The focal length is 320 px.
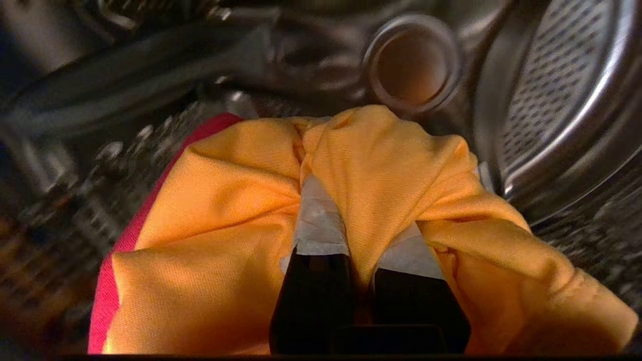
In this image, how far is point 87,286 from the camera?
0.751 ft

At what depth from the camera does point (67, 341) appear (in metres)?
0.204

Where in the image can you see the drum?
(551, 85)

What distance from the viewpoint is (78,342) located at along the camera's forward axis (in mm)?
210

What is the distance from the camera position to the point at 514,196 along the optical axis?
17.36 inches
